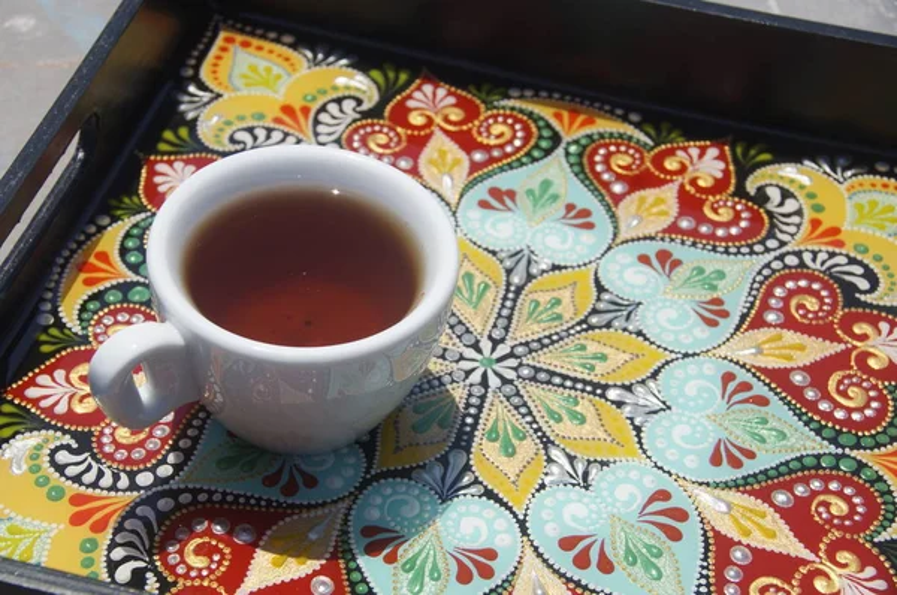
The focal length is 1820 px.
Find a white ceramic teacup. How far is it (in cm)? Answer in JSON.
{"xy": [260, 368], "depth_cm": 51.4}
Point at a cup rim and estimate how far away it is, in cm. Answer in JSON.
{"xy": [299, 355], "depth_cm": 51.1}
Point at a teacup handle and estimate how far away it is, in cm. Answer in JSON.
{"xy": [156, 371], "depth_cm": 53.0}
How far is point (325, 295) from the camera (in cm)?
55.9
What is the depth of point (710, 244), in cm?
63.8
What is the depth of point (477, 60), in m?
0.686
